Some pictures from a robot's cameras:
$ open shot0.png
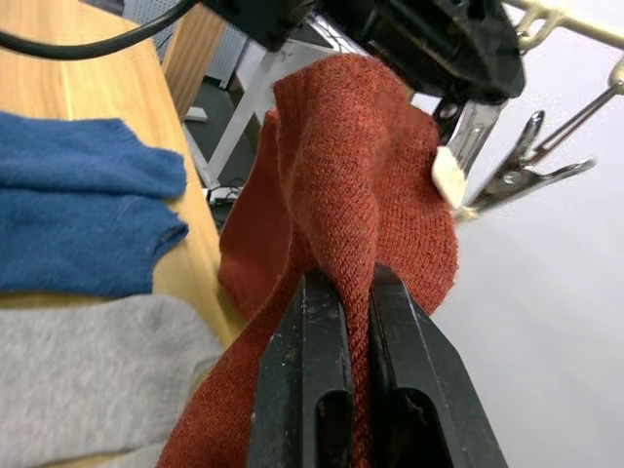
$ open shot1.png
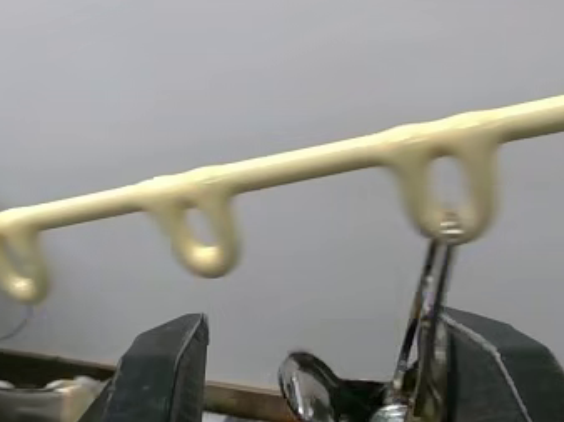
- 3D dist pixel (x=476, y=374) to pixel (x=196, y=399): 37 mm
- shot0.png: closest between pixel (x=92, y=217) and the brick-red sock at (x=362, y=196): the brick-red sock at (x=362, y=196)
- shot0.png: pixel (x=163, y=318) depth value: 258 mm
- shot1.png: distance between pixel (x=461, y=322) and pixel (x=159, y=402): 44 mm
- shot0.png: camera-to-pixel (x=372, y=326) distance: 70 mm
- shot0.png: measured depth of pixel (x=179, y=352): 249 mm
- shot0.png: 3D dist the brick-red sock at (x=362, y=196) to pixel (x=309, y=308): 29 mm
